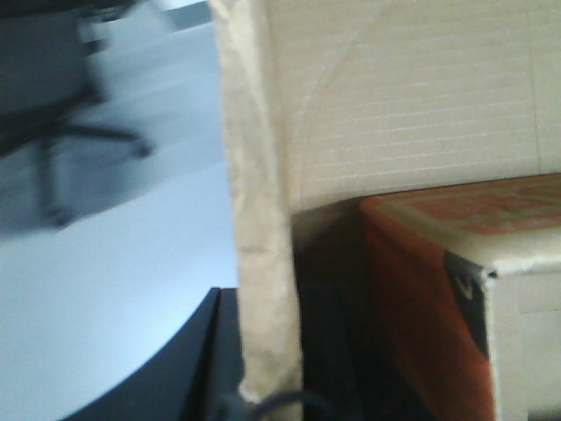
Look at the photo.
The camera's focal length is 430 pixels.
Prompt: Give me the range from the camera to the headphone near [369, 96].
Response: Headphone not found

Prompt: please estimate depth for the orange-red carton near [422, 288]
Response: About 14cm

